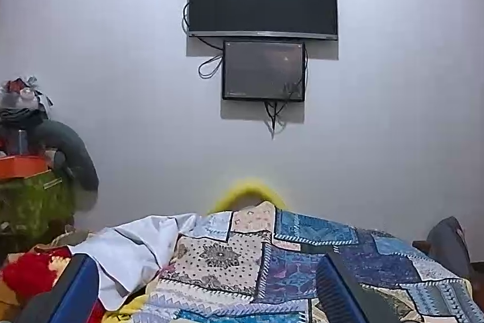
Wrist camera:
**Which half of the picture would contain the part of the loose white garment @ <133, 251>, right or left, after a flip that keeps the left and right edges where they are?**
left

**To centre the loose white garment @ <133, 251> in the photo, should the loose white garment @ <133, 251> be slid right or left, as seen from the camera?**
right

